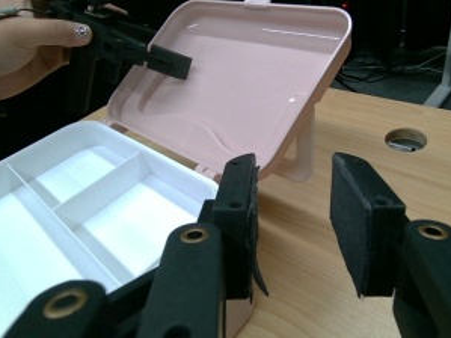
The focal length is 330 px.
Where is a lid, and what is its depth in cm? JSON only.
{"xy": [267, 49], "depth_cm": 31.4}
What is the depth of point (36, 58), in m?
0.323
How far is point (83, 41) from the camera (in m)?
0.299
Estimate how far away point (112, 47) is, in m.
0.312
